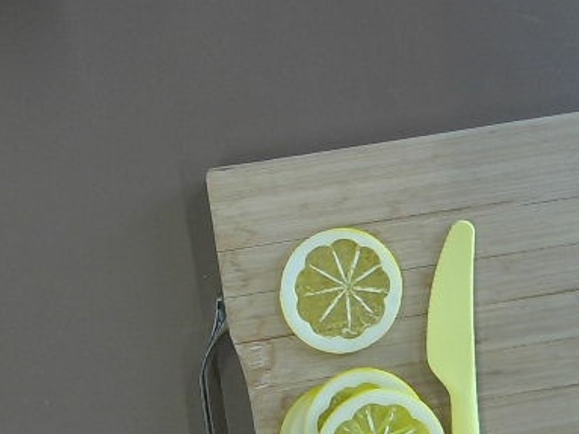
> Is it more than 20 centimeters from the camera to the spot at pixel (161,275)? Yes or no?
Yes.
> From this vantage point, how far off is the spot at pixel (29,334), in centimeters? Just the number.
32.7
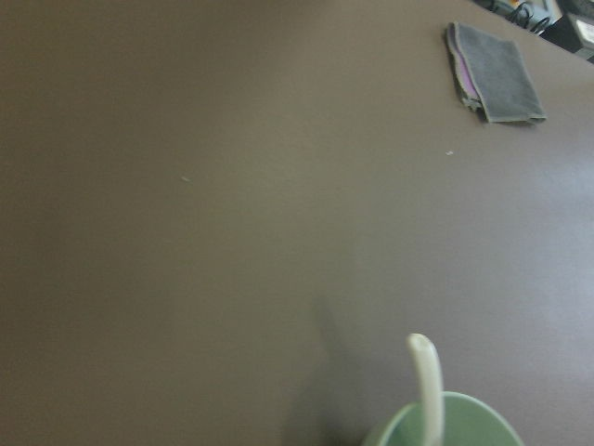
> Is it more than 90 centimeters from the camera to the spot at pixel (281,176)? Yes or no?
No.
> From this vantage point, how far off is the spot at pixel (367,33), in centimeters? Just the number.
46.8
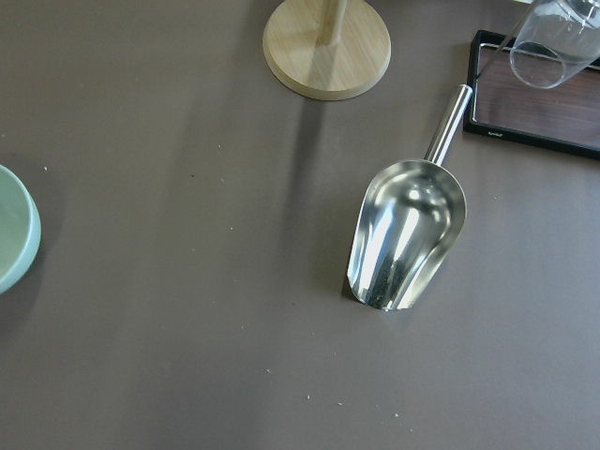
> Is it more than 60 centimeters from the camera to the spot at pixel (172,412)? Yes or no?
No.
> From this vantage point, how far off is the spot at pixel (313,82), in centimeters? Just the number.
48.7
